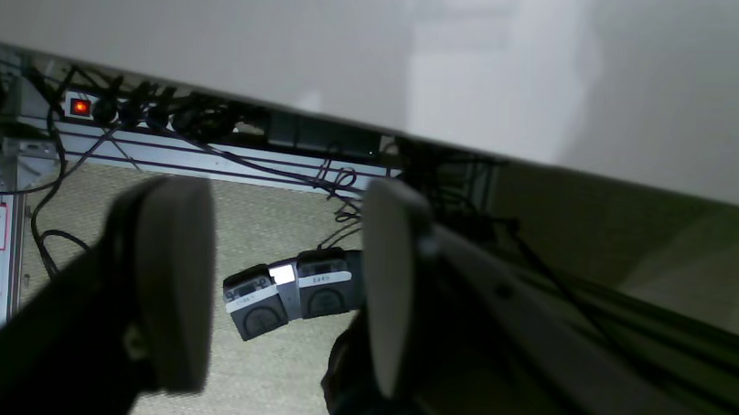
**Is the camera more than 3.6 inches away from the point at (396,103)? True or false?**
true

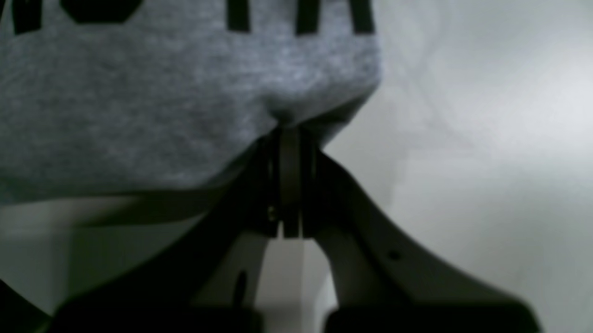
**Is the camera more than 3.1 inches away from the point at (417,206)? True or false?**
true

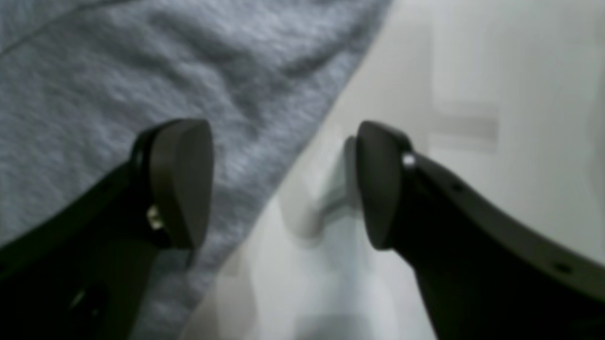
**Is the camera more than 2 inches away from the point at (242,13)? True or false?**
true

